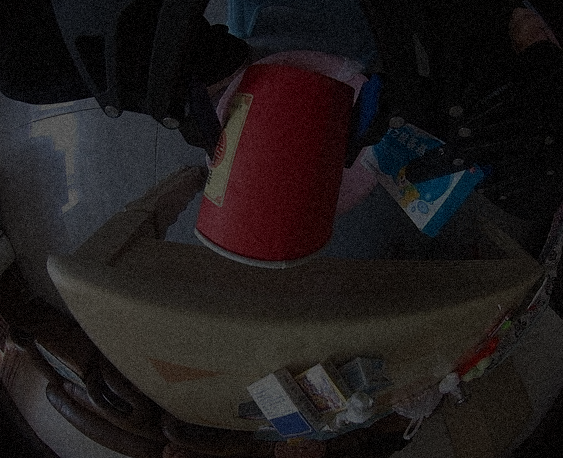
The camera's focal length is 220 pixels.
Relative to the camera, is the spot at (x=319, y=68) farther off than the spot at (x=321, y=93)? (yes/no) yes
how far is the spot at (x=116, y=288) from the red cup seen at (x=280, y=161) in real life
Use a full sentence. The distance separating the red cup seen at (x=280, y=161) and the spot at (x=116, y=288) is roughly 181 mm.
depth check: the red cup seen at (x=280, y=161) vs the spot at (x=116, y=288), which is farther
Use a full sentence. In this photo, of the red cup seen at (x=280, y=161) and the spot at (x=116, y=288), the more distant one is the spot at (x=116, y=288).
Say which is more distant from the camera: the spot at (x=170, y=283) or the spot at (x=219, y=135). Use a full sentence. Of the spot at (x=170, y=283) and the spot at (x=219, y=135), the more distant from the viewpoint is the spot at (x=170, y=283).
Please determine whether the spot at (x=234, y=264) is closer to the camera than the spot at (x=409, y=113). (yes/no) no
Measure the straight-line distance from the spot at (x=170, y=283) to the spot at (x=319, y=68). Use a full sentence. The spot at (x=319, y=68) lies at a distance from the spot at (x=170, y=283) of about 325 mm.
